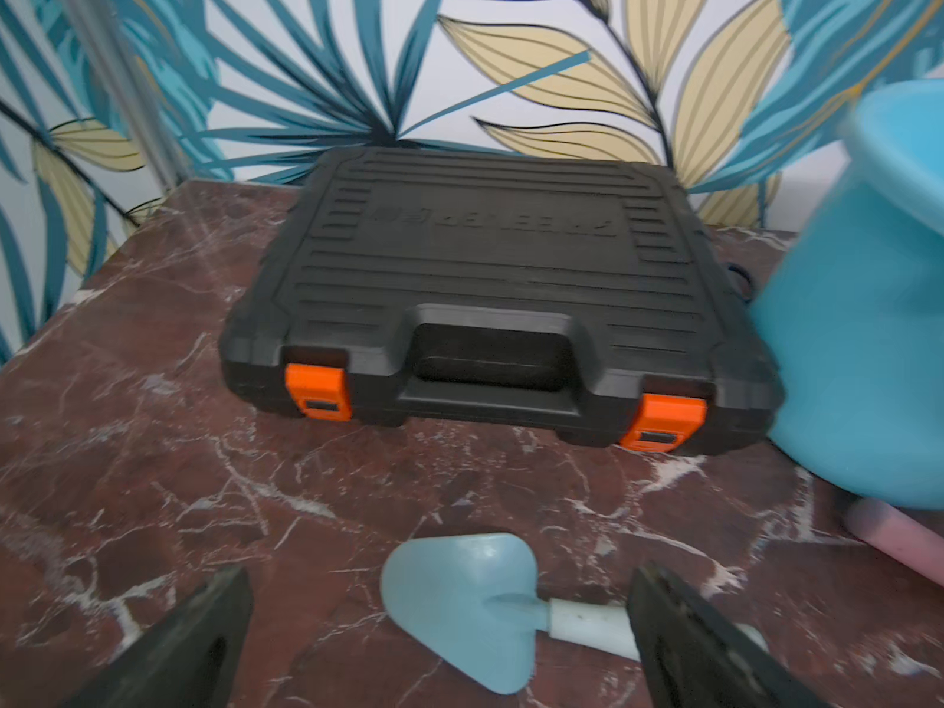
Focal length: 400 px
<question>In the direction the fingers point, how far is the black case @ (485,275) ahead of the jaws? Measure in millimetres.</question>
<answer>223 mm.</answer>
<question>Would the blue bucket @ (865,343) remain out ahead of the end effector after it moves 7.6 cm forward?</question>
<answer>Yes.</answer>
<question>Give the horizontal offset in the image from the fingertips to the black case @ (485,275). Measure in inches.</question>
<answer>1.4 in to the right.</answer>
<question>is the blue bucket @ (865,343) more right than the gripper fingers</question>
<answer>Yes.</answer>
